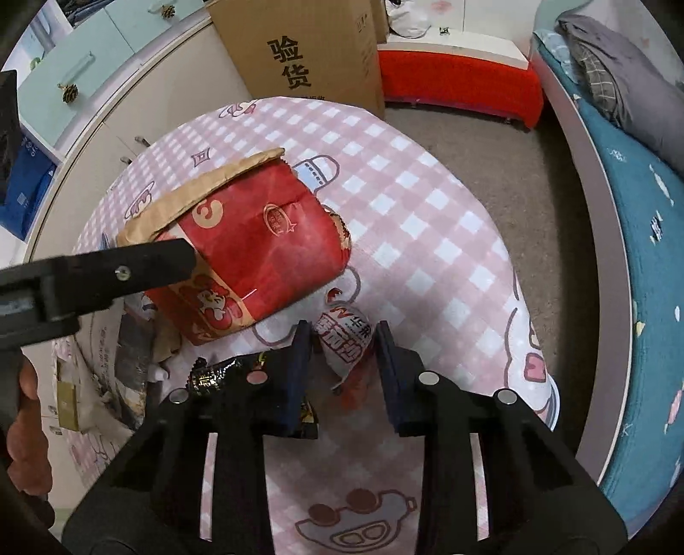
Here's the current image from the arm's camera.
[INFO] sensor-to-bag at (260, 252) distance (centimetres): 12.9
[INFO] the cardboard box at (308, 51) z distance from camera (centimetres): 63.1
[INFO] the red bench at (457, 81) compared to pixel (260, 279), nearer: pixel (260, 279)
[INFO] pixel (509, 328) depth from viewpoint (centimetres): 11.3
[INFO] closer one (pixel (392, 409), the black snack wrapper at (218, 376)): pixel (392, 409)
[INFO] measured depth of pixel (531, 303) (centimetres): 73.0
[INFO] which nearer pixel (368, 412) vs pixel (242, 341): pixel (368, 412)
[INFO] the black snack wrapper at (218, 376) distance from the bag at (260, 252) (centimetres): 6.8
